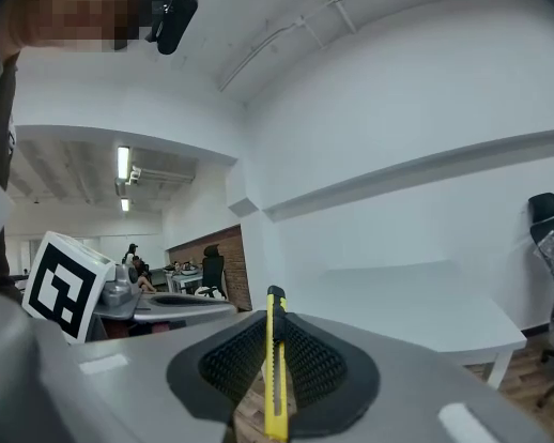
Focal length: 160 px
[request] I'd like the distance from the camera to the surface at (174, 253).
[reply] About 509.3 centimeters
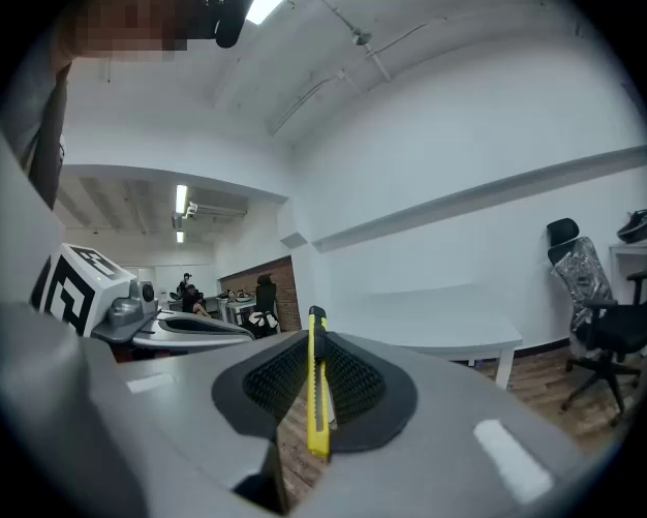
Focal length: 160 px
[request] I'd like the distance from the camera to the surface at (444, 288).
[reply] About 113.1 centimeters
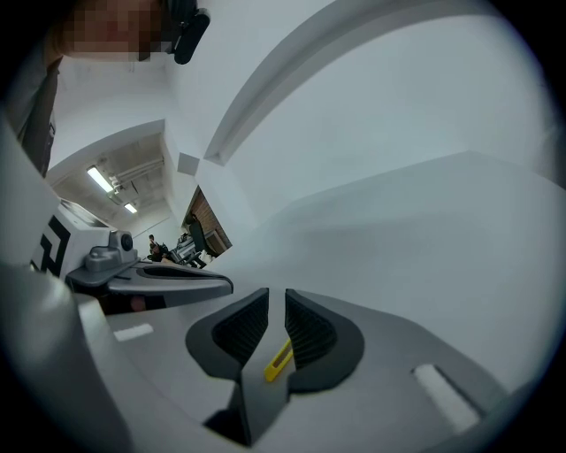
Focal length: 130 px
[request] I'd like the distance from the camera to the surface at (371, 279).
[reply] About 13.7 centimeters
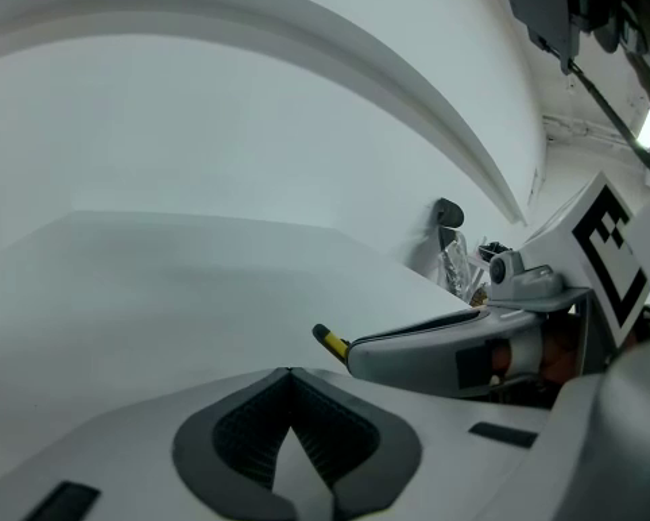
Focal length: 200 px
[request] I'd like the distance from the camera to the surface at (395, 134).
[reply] About 86.4 centimeters
